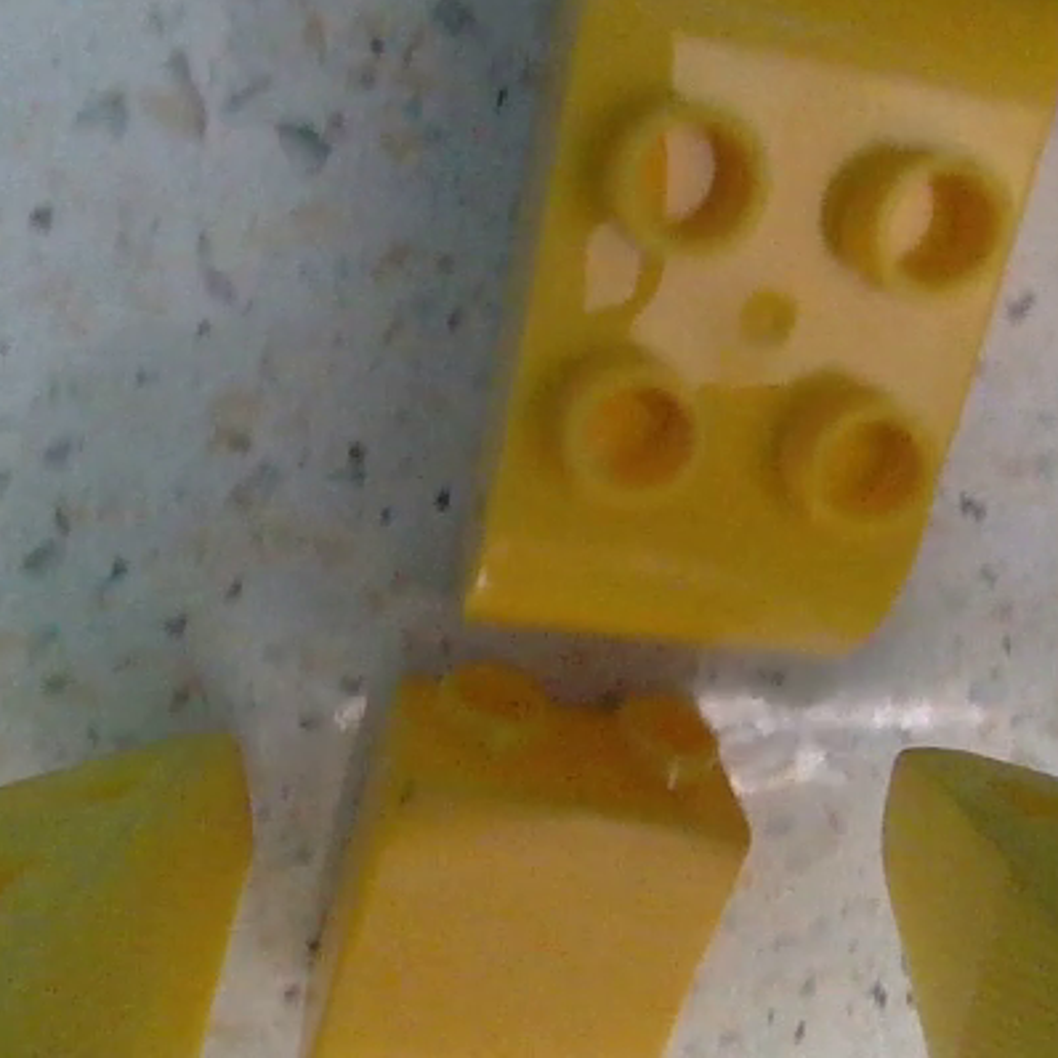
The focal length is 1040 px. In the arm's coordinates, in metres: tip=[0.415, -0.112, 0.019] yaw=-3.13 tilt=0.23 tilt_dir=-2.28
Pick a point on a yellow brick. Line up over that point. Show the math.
Yellow brick: pixel (538, 886)
Spot straight below the gripper: (564, 798)
Error right in the image ~ -0.003 m
Error up in the image ~ -0.003 m
Image right, in the arm's axes = (cos(yaw), sin(yaw)) = (cos(-3.13), sin(-3.13)) = (-1.000, -0.012)
Image up, in the arm's axes = (-sin(yaw), cos(yaw)) = (0.012, -1.000)
Move = error right * image right + error up * image up = -0.003 * (-1.000, -0.012) + (-0.003) * (0.012, -1.000) = (0.003, 0.003) m
New position = tip + move = (0.415, -0.112) + (0.003, 0.003) = (0.418, -0.109) m
Distance to move = sqrt(0.003**2 + 0.003**2) = 0.004 m
Already lined up (within 0.02 m)? 0.004 < 0.02, so yes
